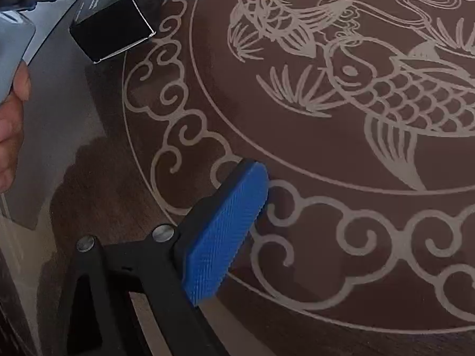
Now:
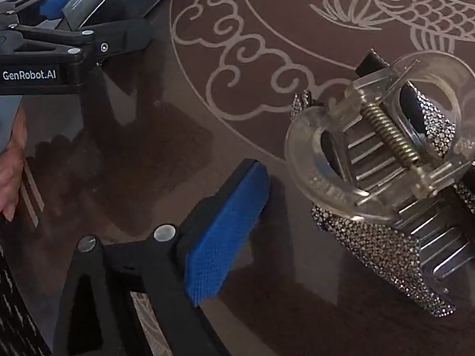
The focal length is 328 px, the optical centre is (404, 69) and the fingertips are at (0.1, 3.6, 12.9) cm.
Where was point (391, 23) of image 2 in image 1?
[343, 108]
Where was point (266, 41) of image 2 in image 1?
[208, 120]
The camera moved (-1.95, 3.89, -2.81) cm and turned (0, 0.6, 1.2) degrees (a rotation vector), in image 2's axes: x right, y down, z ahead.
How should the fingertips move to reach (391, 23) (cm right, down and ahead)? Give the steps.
In image 1: (343, 108)
Lens distortion: small
Corrected for the turn = (343, 108) rotated by (0, -0.6, -1.2) degrees = (340, 109)
Shift in y = 109 - 23 = 86 px
Pixels from centre = 109 - 69 = 40 px
Depth = (focal length * move down - pixels from centre * move ahead) / shift = (328 * 3.89 - 40 * (-2.81)) / 86 = (1275.92 - (-112.4)) / 86 = 1388.32 / 86 = 16.1 cm
Right of the camera = (x - centre x) * depth / focal length = (391 - 404) * 16.1 / 328 = -0.6 cm
Down from the camera = (y - centre y) * depth / focal length = (23 - 69) * 16.1 / 328 = -2.3 cm
Offset = (right, down, depth) - fingertips = (-0.6, -2.3, 16.1) - (0.1, 3.6, 12.9) = (-0.7, -5.9, 3.2) cm
Is that point where the fingertips would close? no
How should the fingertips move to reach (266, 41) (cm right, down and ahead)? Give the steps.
In image 1: (208, 120)
Lens distortion: too large to triangulate
Depth by eye ≈ 15.3 cm
Right of the camera ≈ -6.8 cm
Down from the camera ≈ -1.4 cm
Offset = (right, down, depth) - fingertips = (-6.8, -1.4, 15.3) - (0.1, 3.6, 12.9) = (-6.9, -5.0, 2.4) cm
Is that point where the fingertips would close? no
